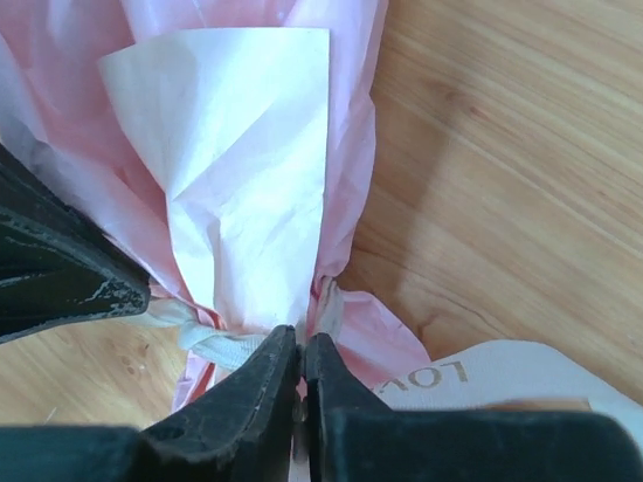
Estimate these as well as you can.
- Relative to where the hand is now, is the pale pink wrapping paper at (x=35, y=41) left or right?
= left
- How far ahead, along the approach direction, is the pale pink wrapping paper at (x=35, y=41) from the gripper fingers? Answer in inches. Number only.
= 3.2
